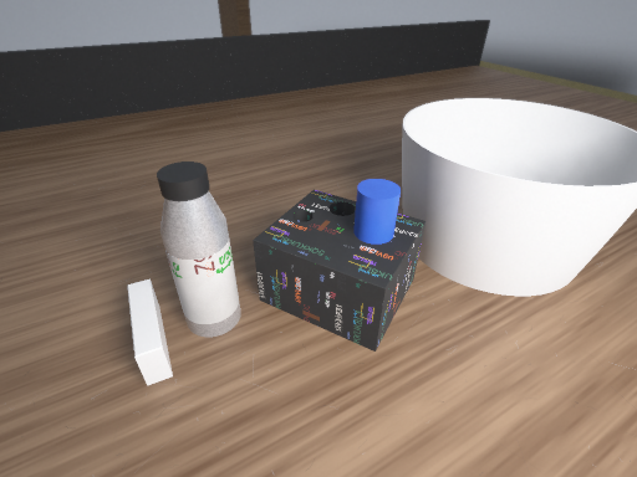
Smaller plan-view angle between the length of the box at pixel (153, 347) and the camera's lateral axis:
64°
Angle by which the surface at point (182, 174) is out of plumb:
90°
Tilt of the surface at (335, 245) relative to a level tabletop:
0°
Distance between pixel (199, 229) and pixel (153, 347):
3.3 inches
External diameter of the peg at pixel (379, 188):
1.2 inches
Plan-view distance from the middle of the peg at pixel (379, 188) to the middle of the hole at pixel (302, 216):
2.4 inches
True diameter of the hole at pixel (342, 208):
0.9 inches
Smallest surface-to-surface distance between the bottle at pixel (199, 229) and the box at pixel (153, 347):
0.7 inches
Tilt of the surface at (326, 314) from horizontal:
90°
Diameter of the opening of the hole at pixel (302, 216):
0.7 inches
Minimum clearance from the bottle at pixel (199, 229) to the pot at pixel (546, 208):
6.5 inches
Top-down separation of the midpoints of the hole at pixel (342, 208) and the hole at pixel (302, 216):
1.4 inches
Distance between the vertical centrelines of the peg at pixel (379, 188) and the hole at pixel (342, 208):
1.7 inches
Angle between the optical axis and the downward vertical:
54°
